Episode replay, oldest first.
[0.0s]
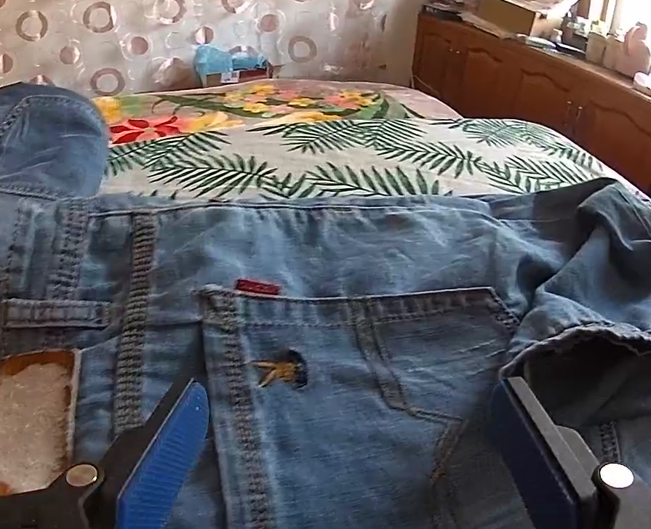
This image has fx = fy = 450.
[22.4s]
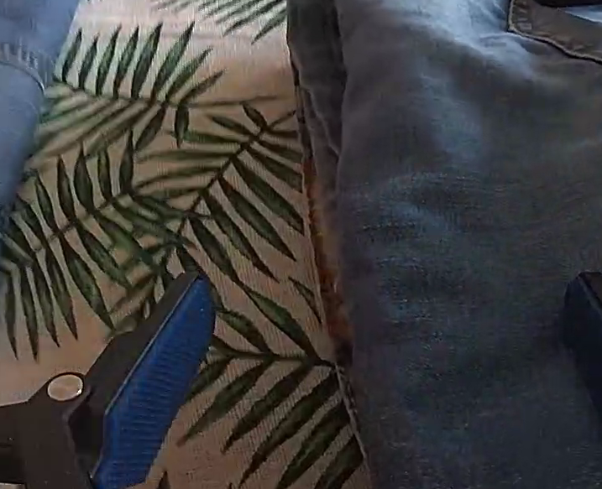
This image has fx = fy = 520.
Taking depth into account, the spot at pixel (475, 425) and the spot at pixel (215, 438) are 7 cm apart.
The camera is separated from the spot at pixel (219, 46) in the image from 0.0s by 187 cm.
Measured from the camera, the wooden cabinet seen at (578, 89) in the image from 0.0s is 134 cm away.
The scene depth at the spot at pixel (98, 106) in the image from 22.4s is 20 cm.
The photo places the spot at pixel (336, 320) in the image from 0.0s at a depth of 20 cm.
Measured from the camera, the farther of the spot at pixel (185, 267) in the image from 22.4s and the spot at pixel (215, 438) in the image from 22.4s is the spot at pixel (185, 267) in the image from 22.4s.
